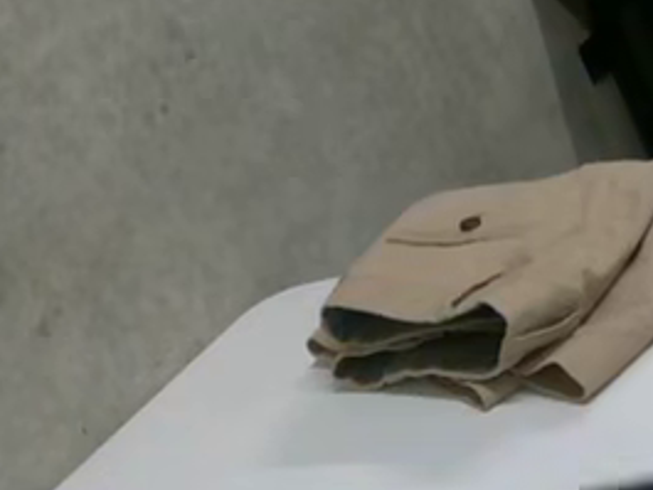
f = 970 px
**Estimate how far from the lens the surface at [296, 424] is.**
I'd estimate 64.9 centimeters.

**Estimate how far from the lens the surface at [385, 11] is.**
I'd estimate 128.3 centimeters.

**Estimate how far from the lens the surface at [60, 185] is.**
I'd estimate 81.3 centimeters.

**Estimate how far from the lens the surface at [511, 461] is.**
I'd estimate 49.3 centimeters.

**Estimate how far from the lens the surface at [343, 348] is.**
I'd estimate 64.3 centimeters.

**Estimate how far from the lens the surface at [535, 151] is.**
I'd estimate 156.8 centimeters.

